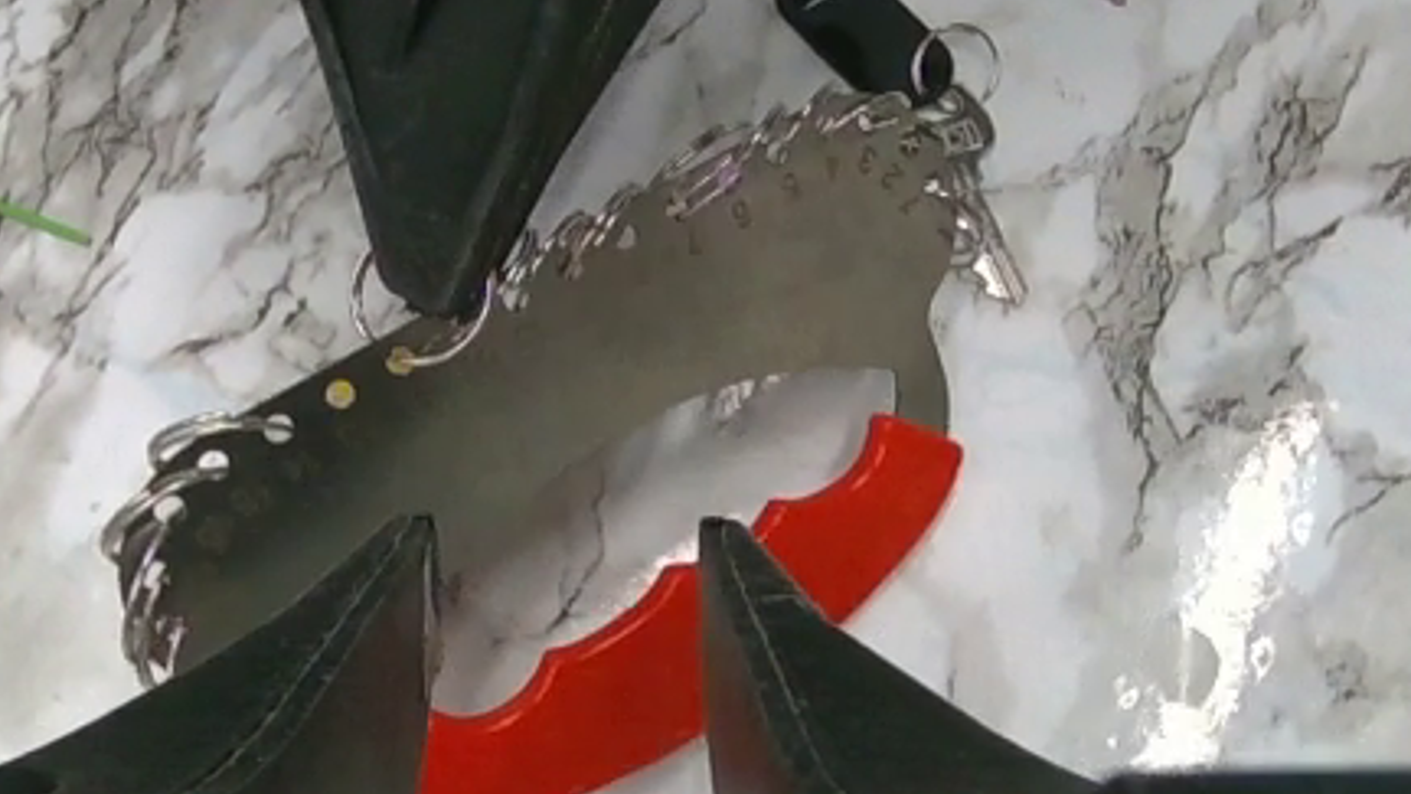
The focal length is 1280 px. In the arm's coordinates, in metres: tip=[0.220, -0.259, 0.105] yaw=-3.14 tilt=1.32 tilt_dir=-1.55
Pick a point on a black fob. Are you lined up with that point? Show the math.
Black fob: pixel (841, 11)
Where the gripper would land if lowered straight down: (626, 688)
Offset right in the picture: about 0.047 m
Offset up in the picture: about 0.148 m
Picture right, in the arm's axes = (cos(yaw), sin(yaw)) = (cos(-3.14), sin(-3.14)) = (-1.000, -0.002)
Picture up, in the arm's axes = (-sin(yaw), cos(yaw)) = (0.002, -1.000)
Move = offset right * picture right + offset up * picture up = 0.047 * (-1.000, -0.002) + 0.148 * (0.002, -1.000) = (-0.047, -0.148) m
Goal = tip + move = (0.220, -0.259) + (-0.047, -0.148) = (0.173, -0.407) m
Distance to move = sqrt((-0.047)^2 + (-0.148)^2) = 0.155 m
Lined up (within 0.02 m)? 0.155 >= 0.02, so no
